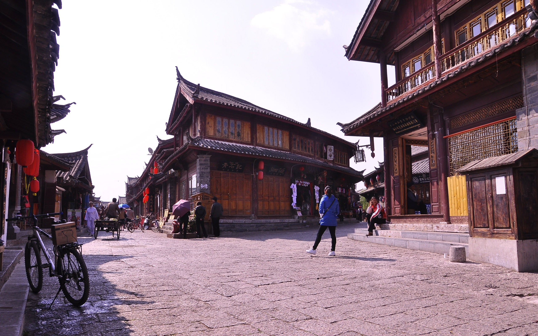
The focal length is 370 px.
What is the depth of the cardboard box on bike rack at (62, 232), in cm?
443.8
